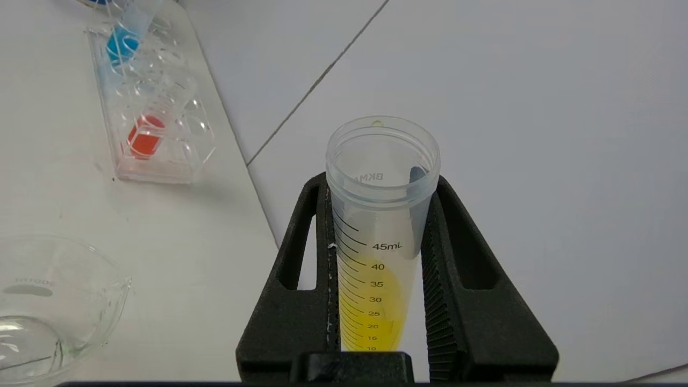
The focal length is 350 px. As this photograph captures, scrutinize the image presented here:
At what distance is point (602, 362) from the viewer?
0.250 metres

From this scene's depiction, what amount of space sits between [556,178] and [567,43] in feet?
0.347

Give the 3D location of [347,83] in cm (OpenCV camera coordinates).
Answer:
(0.1, -13.5, 41.2)

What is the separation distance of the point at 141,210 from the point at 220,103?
0.879 ft

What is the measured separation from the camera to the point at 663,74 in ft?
0.773

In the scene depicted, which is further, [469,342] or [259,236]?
[259,236]

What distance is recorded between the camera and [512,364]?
66mm

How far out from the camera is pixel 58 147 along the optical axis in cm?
33.9

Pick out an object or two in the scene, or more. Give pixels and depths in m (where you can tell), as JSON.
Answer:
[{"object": "yellow tube", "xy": [376, 237], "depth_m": 0.107}, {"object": "beaker", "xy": [49, 301]}]

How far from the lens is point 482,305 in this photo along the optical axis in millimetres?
78

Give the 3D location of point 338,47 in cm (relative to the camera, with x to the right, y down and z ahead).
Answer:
(-0.9, -18.2, 42.3)

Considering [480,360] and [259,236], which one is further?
[259,236]

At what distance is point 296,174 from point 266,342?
15.50 inches

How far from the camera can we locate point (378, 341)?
14.4 centimetres

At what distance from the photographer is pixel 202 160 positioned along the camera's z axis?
454mm

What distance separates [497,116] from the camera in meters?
0.303

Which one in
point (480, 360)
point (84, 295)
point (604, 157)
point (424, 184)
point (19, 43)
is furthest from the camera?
point (19, 43)

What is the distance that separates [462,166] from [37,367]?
35.9 centimetres
